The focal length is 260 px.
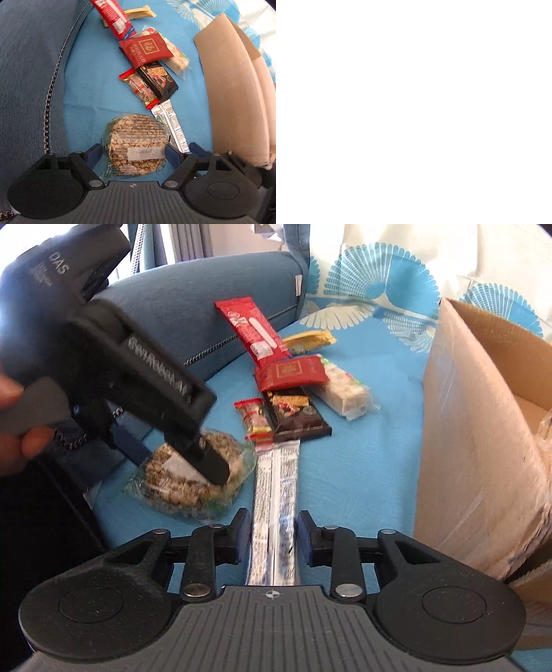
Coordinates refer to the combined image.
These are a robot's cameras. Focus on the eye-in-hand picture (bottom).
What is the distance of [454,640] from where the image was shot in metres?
0.033

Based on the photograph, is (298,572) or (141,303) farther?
(141,303)

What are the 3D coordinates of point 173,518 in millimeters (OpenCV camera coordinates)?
(-77, 49, 186)

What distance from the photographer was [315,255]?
46.9 cm

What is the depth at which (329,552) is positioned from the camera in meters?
0.089

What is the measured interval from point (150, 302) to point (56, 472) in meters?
0.205

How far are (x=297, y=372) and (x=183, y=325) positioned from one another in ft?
0.502

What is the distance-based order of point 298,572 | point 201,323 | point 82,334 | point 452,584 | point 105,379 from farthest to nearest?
1. point 201,323
2. point 298,572
3. point 105,379
4. point 82,334
5. point 452,584

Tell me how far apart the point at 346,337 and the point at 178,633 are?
1.560 feet

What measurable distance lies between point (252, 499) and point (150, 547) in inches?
4.63

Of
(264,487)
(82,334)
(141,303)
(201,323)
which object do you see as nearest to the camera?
(82,334)

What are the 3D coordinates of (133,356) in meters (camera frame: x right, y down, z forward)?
(-0.055, -0.039, 0.087)

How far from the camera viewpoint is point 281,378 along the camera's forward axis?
0.889ft

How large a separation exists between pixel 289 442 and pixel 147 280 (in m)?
0.266

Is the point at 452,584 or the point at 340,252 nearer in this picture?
the point at 452,584

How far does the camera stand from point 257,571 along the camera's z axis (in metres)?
0.130

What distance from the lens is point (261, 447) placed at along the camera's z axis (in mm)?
232

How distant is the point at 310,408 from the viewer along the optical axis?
25.0cm

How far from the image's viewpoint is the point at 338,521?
181 millimetres

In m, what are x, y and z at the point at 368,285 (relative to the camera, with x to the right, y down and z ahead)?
(0.203, -0.362, 0.435)

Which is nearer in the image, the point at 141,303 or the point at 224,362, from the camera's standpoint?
the point at 141,303

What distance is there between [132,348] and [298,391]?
0.206 meters

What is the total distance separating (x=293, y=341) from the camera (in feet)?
1.161
